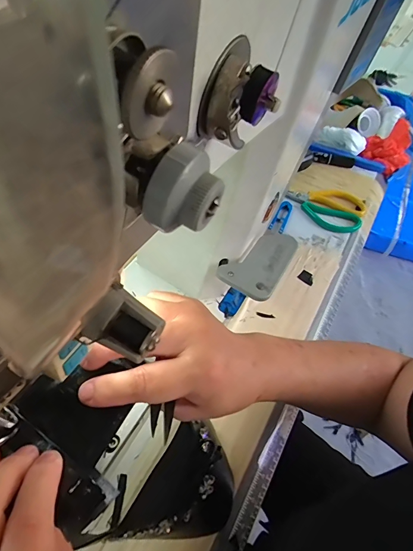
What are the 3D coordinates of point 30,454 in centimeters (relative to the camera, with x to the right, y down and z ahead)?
(-9.8, 9.9, 19.6)

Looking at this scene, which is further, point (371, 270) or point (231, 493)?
point (371, 270)

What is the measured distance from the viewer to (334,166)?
723mm

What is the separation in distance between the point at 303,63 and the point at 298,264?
0.361 metres

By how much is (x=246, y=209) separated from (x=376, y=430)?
0.267 m

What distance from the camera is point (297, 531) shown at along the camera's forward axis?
0.565 metres

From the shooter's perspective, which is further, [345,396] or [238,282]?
[238,282]

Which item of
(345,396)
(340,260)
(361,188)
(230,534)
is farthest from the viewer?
(361,188)

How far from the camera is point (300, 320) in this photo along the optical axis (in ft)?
1.645

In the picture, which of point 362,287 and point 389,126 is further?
point 362,287

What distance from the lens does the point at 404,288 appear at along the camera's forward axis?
1.487m

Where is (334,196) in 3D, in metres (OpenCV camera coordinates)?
(0.234, -0.145, 0.645)

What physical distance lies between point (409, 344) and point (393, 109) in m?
0.951

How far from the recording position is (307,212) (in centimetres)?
63.4

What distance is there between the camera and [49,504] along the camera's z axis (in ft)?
0.564

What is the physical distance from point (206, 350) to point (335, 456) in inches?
19.91

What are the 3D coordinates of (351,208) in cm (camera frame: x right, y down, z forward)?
(26.2, -12.1, 63.7)

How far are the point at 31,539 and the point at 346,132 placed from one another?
0.809 meters

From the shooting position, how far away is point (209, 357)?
0.699ft

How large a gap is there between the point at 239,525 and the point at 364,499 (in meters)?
0.321

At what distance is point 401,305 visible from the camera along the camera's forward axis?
1458 millimetres

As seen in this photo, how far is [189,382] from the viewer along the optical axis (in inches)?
7.96

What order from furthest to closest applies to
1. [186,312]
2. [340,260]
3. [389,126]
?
[389,126] > [340,260] > [186,312]
